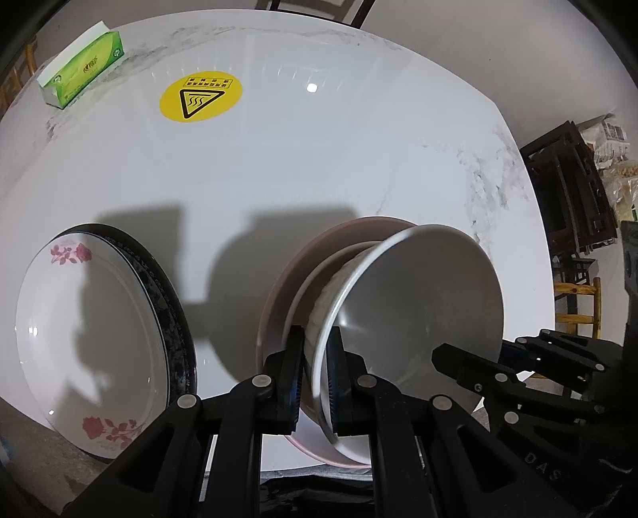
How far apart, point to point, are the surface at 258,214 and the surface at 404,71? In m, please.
0.401
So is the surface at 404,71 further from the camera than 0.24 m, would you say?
Yes
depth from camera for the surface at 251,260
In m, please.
0.191
